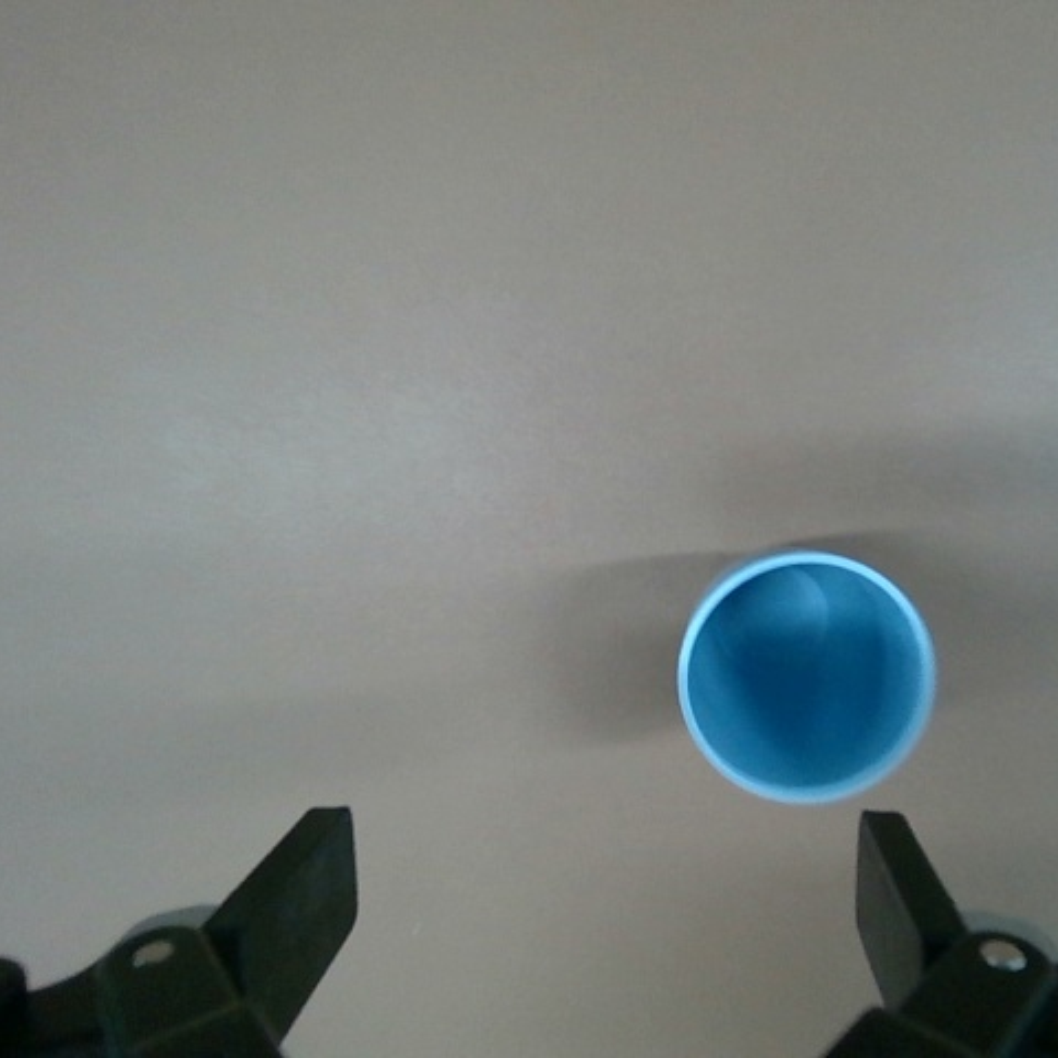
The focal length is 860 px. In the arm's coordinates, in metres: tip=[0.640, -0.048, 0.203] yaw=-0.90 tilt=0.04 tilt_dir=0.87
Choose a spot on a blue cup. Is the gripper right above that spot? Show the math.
Blue cup: at (807, 666)
Where the gripper would land: (639, 661)
Offset right in the image ≈ 0.072 m
Offset up in the image ≈ -0.003 m
Image right, in the arm's axes = (cos(yaw), sin(yaw)) = (cos(-0.90), sin(-0.90)) = (0.622, -0.783)
Image up, in the arm's axes = (-sin(yaw), cos(yaw)) = (0.783, 0.622)
Move = offset right × image right + offset up × image up = 0.072 × (0.622, -0.783) + (-0.003) × (0.783, 0.622) = (0.042, -0.058) m
Goal = tip + move = (0.640, -0.048) + (0.042, -0.058) = (0.682, -0.106) m
Distance to move = √(0.042² + (-0.058)²) = 0.072 m
Lined up (within 0.02 m)? 0.072 ≥ 0.02, so no
